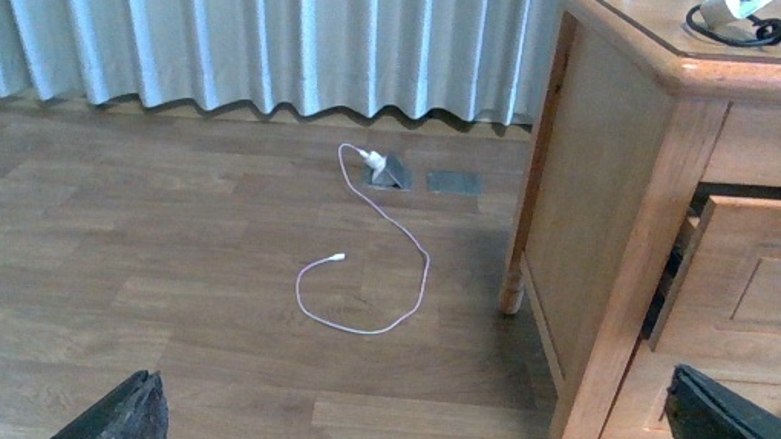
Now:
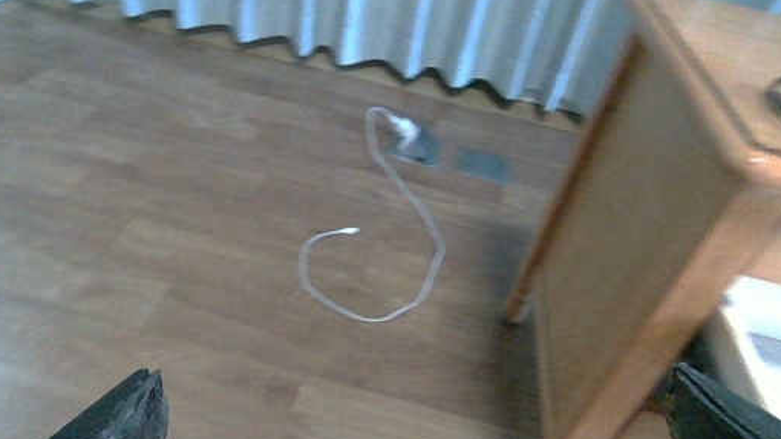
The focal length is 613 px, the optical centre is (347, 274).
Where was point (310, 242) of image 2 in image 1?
[301, 272]
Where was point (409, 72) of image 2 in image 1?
[370, 112]
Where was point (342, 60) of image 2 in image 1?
[304, 111]
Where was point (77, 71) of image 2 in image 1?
[54, 158]
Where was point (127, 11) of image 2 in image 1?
[95, 100]
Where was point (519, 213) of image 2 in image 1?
[497, 218]
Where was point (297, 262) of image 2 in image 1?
[293, 292]
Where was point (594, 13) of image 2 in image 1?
[531, 29]
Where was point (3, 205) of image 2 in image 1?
[0, 285]
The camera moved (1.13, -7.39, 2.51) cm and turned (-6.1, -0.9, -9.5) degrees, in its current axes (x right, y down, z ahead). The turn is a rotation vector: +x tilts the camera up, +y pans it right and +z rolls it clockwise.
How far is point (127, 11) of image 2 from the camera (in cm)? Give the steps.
Same point in image 1: (95, 100)
Lens distortion: small
With the camera's turn undone = (95, 100) rotated by (6.1, 0.9, 9.5) degrees = (135, -12)
Disparity in y = -12 - 11 = -23 px
Pixels from centre = -12 - 274 = -286 px
Depth = (focal length · move down - pixels from centre · move ahead) / disparity = (613 · (-7.39) - (-286) · 2.51) / (-23) = (-4530.07 - (-717.86)) / (-23) = -3812.21 / (-23) = 165.7 cm
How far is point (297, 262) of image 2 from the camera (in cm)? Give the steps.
Same point in image 1: (293, 292)
Lens distortion: small
With the camera's turn undone = (293, 292) rotated by (6.1, 0.9, 9.5) degrees = (306, 219)
Disparity in y = 219 - 262 = -43 px
Pixels from centre = 219 - 274 = -55 px
Depth = (focal length · move down - pixels from centre · move ahead) / disparity = (613 · (-7.39) - (-55) · 2.51) / (-43) = (-4530.07 - (-138.05)) / (-43) = -4392.02 / (-43) = 102.1 cm
